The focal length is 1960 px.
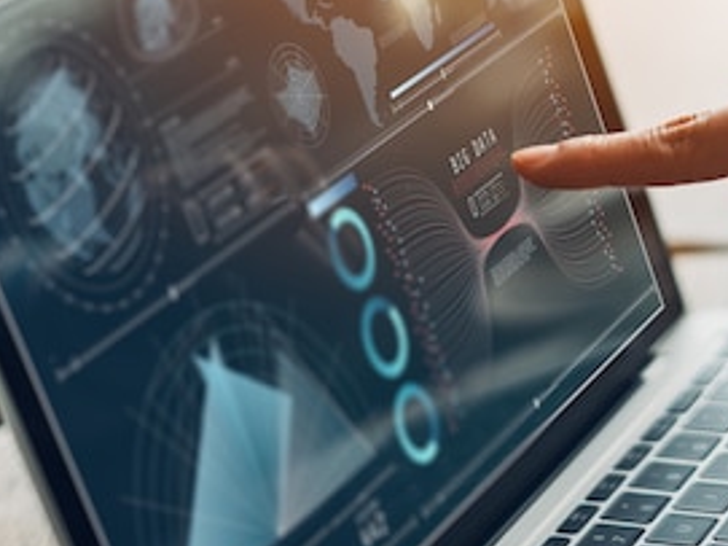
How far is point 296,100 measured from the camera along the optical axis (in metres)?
0.72

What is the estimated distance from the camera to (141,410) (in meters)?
0.64

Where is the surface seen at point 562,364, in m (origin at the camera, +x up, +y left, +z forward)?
(-0.04, -0.08, 0.81)

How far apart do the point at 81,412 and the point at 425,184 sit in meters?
0.20

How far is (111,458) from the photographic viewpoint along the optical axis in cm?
62

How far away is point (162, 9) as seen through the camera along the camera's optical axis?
68 centimetres

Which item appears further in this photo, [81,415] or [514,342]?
[514,342]

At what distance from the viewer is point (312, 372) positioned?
0.70 m

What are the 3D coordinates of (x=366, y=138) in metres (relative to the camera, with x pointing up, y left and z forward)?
(0.05, 0.00, 0.74)

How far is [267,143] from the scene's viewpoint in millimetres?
702

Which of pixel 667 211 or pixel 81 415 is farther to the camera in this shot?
pixel 667 211

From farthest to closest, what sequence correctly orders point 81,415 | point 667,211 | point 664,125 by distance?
1. point 667,211
2. point 664,125
3. point 81,415

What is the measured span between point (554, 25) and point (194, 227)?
0.25m

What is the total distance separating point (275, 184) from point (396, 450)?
0.11 metres

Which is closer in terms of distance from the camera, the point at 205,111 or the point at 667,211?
the point at 205,111

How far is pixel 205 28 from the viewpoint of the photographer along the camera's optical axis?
692mm

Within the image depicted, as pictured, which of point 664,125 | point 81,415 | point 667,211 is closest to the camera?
point 81,415

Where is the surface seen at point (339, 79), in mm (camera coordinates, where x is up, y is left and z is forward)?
(73, 9, 737)

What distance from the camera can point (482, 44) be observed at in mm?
813

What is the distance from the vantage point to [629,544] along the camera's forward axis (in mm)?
725

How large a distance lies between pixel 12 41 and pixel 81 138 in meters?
0.04

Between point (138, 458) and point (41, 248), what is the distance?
0.24 ft

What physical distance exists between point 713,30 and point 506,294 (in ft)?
1.67
